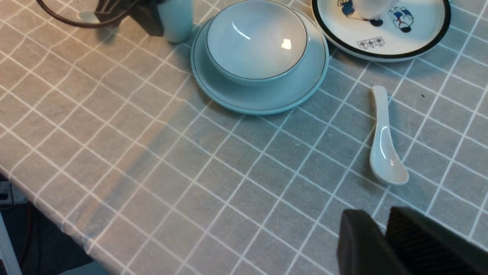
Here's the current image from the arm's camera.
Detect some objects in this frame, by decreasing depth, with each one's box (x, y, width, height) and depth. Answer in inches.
white plate with black rim: [311, 0, 140, 62]; 19.4 in
light blue plate: [191, 11, 138, 104]; 17.4 in
white bowl: [207, 0, 101, 86]; 17.2 in
white soup spoon: [369, 86, 40, 100]; 16.1 in

